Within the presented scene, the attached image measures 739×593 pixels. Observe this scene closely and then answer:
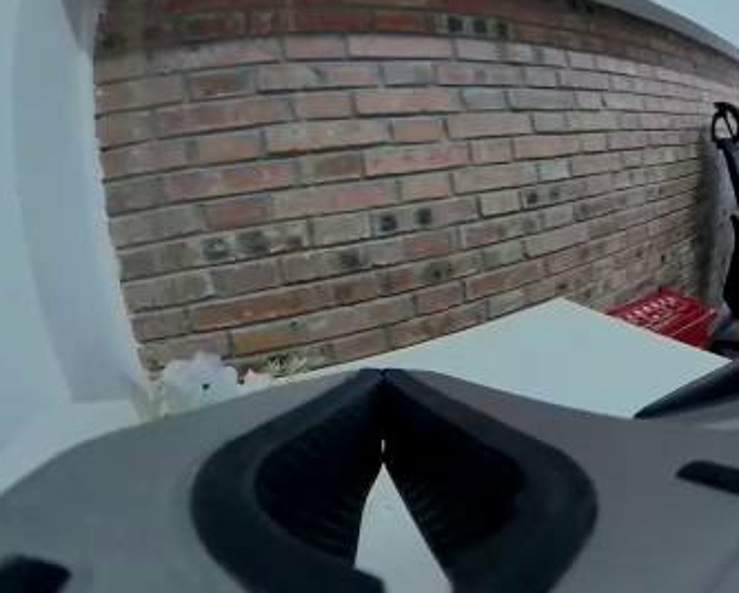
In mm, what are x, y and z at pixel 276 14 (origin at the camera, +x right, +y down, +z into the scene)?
(-180, -503, 458)

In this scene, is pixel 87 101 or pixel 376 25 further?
pixel 376 25

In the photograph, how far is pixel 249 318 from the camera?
0.61m

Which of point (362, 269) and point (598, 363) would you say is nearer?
point (598, 363)

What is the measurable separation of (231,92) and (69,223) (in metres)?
0.34

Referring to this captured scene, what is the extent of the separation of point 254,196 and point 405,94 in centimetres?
35.4

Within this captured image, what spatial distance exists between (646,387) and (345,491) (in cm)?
35.8

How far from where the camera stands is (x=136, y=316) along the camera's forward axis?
0.56m

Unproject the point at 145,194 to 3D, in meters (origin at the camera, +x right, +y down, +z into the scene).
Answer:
(-0.392, -0.158, 0.501)

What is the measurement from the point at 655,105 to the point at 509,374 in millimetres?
1128

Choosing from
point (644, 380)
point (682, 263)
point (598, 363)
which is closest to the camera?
point (644, 380)

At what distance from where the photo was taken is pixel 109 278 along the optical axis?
509mm

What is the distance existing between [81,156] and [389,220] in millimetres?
565

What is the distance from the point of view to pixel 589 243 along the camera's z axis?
810 millimetres

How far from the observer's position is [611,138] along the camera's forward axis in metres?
0.75

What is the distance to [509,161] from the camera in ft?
2.21

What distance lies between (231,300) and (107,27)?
561 mm

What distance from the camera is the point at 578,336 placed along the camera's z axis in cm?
42.3

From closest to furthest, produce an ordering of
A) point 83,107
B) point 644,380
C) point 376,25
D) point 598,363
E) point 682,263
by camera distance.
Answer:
point 644,380
point 598,363
point 83,107
point 376,25
point 682,263

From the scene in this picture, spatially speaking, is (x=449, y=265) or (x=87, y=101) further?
(x=449, y=265)

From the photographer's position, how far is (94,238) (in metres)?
0.47

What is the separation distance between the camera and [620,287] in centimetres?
89.8

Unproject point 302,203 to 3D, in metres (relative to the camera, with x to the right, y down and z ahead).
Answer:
(-0.122, -0.164, 0.579)
